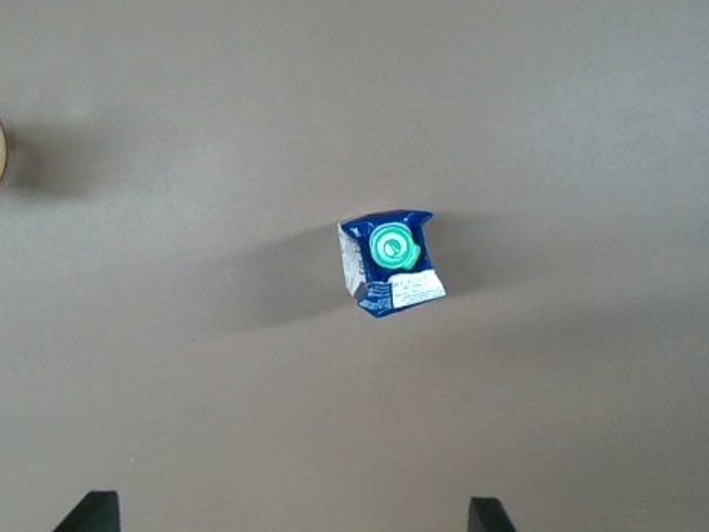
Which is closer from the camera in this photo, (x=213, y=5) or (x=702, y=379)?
(x=213, y=5)

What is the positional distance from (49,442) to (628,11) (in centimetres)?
76.4

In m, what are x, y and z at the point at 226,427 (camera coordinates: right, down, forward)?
(-0.141, 0.179, 0.640)

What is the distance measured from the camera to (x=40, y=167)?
0.610 metres

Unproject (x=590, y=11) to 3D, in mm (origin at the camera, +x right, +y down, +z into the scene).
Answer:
(237, -255, 619)

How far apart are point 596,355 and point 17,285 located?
0.631m

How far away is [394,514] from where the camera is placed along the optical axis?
2.149 ft

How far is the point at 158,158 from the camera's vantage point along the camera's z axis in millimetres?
614

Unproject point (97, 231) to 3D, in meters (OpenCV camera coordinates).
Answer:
(-0.272, -0.036, 0.618)

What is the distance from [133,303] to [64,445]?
18.2cm

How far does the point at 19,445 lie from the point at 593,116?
2.343ft

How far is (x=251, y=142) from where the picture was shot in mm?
617

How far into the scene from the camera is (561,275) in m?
0.640

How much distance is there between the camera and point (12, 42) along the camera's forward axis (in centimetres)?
59.9

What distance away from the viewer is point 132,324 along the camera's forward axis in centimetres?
62.7

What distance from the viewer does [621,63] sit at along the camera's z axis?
62.5cm

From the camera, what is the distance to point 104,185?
2.015ft

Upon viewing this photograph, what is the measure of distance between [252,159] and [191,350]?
0.702 feet

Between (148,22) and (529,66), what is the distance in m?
0.387
